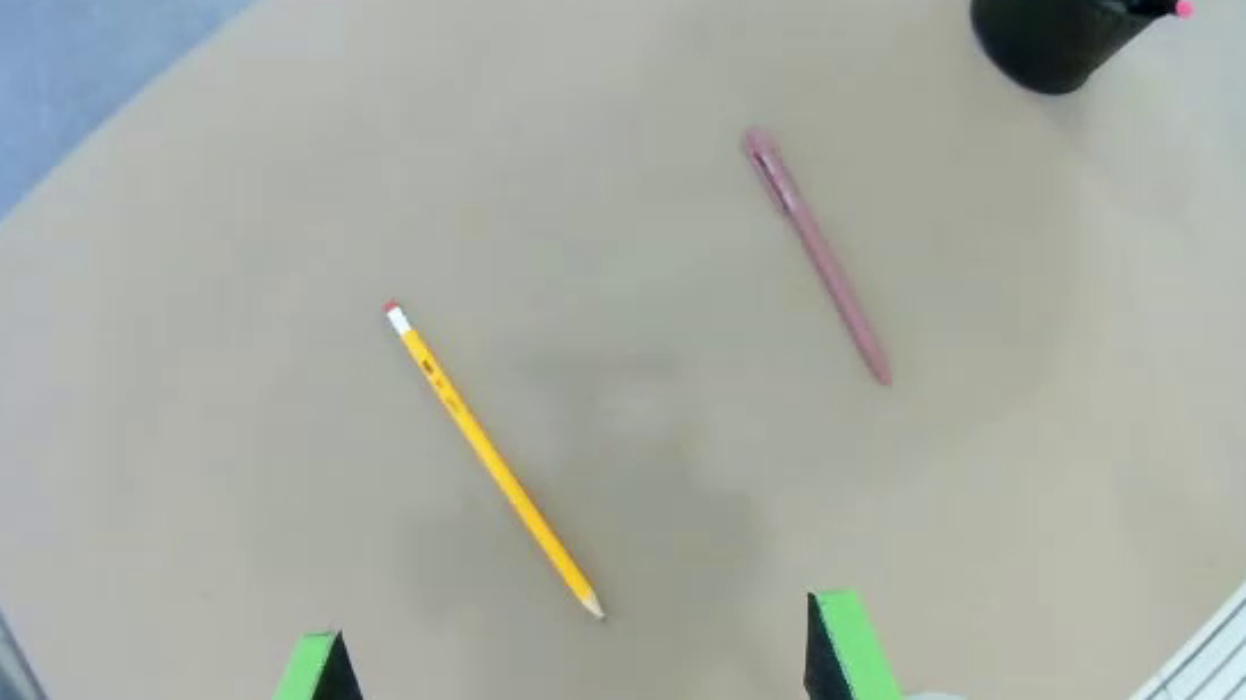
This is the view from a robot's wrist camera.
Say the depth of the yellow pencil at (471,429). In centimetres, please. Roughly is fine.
39cm

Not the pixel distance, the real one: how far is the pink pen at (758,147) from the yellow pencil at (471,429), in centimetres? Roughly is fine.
20cm

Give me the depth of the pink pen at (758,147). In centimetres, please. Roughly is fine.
39cm

